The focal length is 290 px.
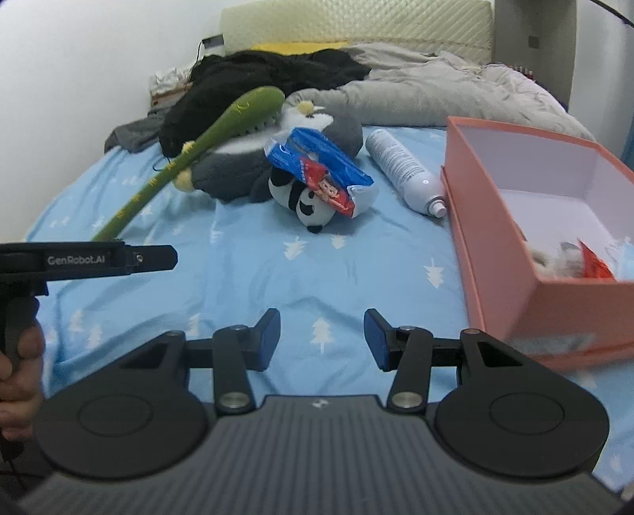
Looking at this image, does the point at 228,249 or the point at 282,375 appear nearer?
the point at 282,375

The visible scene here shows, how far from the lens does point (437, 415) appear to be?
4.9 cm

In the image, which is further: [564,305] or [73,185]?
[73,185]

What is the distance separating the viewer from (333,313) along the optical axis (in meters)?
0.274

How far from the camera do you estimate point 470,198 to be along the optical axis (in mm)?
278

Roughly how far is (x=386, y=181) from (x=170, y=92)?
1.789 metres

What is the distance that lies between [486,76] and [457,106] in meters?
0.667

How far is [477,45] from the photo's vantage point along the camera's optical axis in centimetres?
139.8

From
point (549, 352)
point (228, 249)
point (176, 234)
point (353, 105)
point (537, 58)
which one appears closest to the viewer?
point (549, 352)

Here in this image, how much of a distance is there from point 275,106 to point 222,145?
0.343 ft

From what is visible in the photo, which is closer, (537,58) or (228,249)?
(228,249)

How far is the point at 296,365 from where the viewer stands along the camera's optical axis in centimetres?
23.4

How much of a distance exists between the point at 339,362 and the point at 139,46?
2.098m

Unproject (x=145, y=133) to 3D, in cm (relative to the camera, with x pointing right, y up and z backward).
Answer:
(-58.7, 37.0, -79.8)

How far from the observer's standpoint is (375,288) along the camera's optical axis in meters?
0.300

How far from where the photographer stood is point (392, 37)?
4.881 ft

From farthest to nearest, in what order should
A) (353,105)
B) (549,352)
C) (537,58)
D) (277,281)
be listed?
(537,58), (353,105), (277,281), (549,352)

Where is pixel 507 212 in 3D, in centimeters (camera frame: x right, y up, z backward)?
(13.4, 2.3, -18.3)

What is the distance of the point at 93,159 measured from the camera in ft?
4.109

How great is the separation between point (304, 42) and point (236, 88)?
1.368m

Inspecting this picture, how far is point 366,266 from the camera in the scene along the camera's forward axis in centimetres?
32.7

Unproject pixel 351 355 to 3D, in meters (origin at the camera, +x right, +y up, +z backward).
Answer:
(0.025, -0.095, -0.239)

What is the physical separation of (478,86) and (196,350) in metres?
1.020
